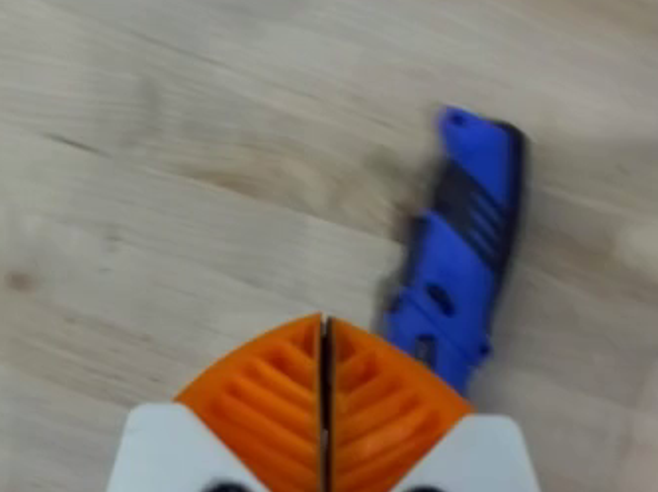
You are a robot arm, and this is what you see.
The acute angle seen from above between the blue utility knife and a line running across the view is 75 degrees.
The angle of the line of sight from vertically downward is 6 degrees.
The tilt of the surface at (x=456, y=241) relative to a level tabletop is 8 degrees.
